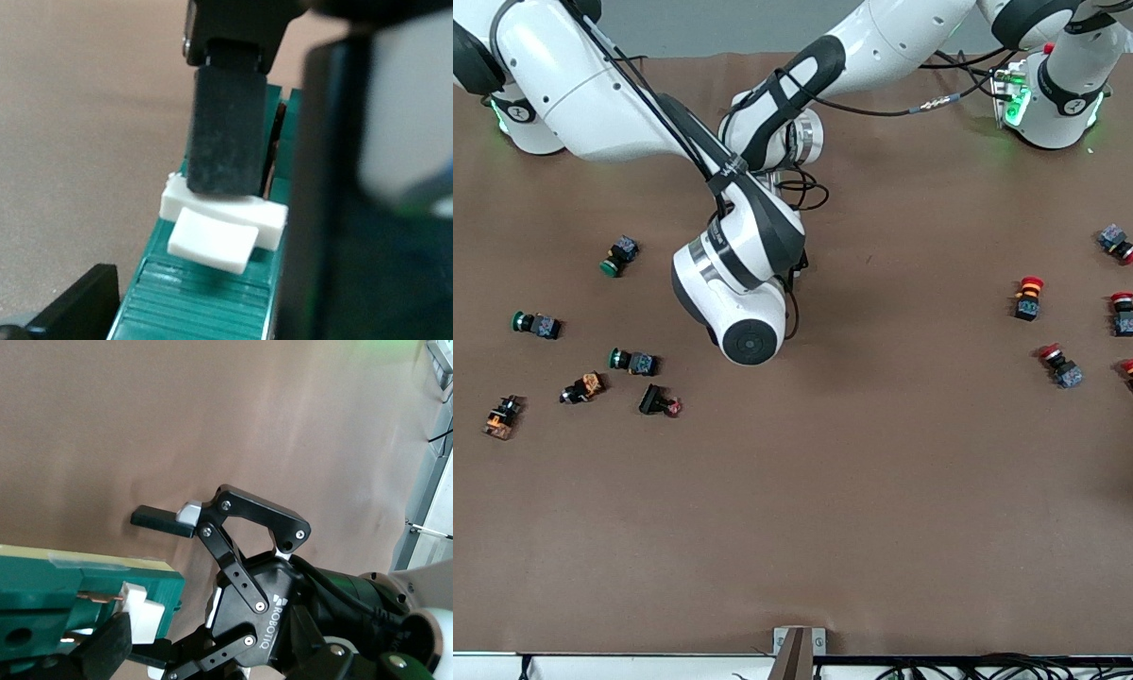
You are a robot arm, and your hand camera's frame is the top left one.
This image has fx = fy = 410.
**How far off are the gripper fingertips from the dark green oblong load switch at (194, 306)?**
4.9cm

